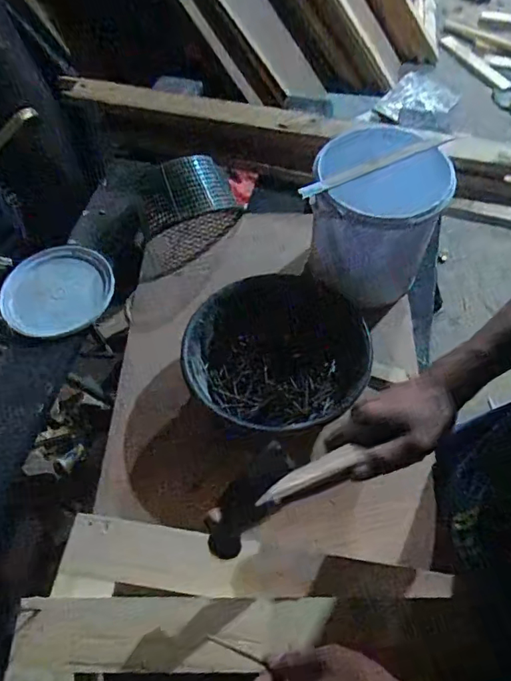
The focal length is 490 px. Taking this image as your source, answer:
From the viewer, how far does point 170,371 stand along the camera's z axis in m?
0.72

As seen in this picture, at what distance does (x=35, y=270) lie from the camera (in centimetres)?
81.7

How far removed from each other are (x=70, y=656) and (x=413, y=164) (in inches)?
28.57

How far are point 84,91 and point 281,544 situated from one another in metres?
0.90

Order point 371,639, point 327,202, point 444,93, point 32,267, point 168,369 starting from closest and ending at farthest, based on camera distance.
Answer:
point 371,639 → point 327,202 → point 168,369 → point 32,267 → point 444,93

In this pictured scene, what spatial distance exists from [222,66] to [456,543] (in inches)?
75.57

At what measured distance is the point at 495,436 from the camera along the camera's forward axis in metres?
0.51

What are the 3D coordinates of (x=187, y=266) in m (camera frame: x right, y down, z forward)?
(-0.114, -0.124, 0.829)

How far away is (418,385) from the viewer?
45.0 cm

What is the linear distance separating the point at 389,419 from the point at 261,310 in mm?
307

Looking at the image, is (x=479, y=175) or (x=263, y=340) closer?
(x=263, y=340)

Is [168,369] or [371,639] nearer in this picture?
[371,639]

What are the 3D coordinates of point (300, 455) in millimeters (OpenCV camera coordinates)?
(60, 153, 641)

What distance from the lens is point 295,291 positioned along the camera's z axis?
0.70 metres

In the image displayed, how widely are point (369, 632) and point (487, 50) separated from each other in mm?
2729

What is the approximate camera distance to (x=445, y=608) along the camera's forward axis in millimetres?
426

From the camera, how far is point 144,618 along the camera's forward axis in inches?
16.69

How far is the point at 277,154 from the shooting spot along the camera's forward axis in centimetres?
91.0

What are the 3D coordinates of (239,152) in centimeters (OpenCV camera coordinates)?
(-3.0, -34.4, 91.1)

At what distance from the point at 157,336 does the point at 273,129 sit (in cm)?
45.4

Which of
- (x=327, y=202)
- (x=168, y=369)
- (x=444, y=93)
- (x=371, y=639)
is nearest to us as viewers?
(x=371, y=639)

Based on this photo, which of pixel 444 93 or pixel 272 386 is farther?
pixel 444 93

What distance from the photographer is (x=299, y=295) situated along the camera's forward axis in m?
0.70
